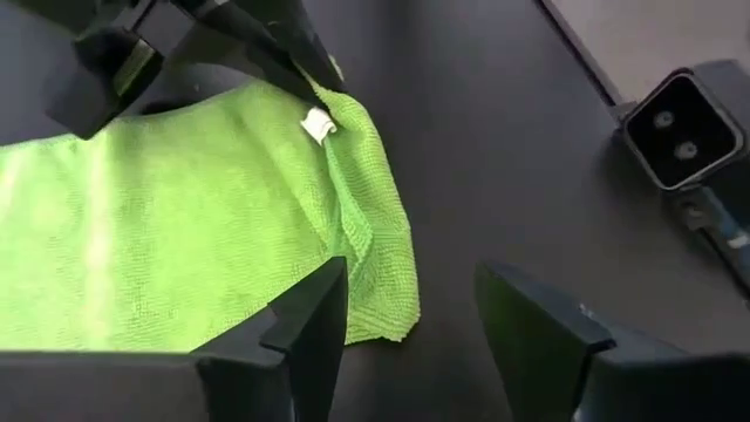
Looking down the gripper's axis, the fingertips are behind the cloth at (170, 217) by 8.2 centimetres.
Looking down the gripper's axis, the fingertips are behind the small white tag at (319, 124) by 10.4 centimetres.
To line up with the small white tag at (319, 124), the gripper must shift left.
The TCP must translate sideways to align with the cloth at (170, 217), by 11.5 centimetres to the left.
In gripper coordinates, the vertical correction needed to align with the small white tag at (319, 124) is 3.2 centimetres up.
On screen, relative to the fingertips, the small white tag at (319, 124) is higher.
